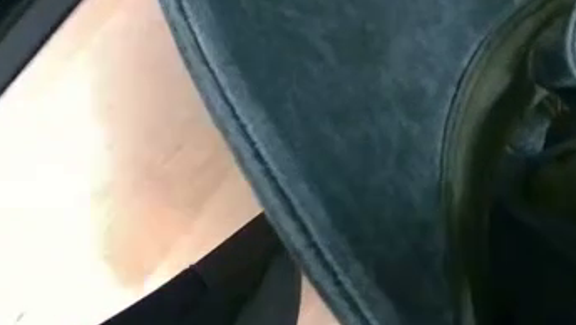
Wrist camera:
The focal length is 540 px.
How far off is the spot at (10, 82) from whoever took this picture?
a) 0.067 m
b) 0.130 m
b
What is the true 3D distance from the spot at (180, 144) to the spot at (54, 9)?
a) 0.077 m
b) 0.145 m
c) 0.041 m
c
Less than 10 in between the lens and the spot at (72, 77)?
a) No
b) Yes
b
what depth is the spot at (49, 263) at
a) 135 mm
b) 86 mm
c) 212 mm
a
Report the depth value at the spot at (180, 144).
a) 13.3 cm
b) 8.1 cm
a
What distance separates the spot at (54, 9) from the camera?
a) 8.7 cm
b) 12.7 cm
b
